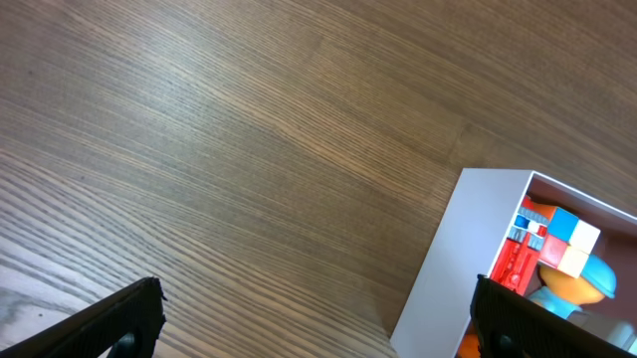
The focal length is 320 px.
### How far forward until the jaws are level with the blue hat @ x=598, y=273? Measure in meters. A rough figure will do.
0.16 meters

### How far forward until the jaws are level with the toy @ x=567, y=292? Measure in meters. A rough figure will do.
0.16 meters

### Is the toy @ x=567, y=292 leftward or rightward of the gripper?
right

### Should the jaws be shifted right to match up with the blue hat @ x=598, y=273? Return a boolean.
true

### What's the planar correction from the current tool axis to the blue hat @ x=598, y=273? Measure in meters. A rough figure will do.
right by 0.26 meters, down by 0.13 meters

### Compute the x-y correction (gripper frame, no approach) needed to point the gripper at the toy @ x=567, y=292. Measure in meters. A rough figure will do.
right by 0.24 meters, down by 0.16 meters

